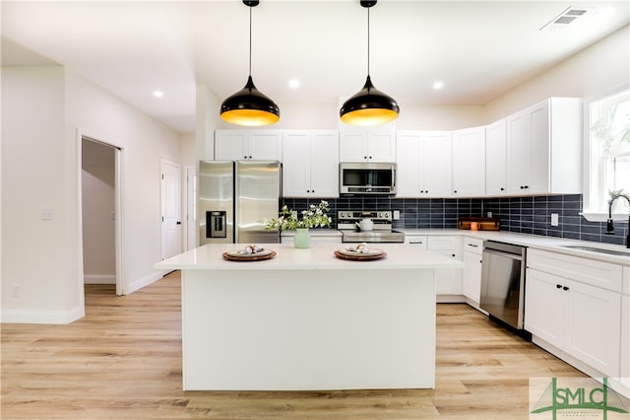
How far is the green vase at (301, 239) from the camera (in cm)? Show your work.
Endpoints: (302, 228), (302, 248)
Actual size ≈ 15.9 cm
Size in pixels = 248 - 228 = 20 px
Focal length ≈ 300 px
Distance from the camera = focal length · actual size / size in pixels = 300 · 15.9 / 20 = 238.5 cm
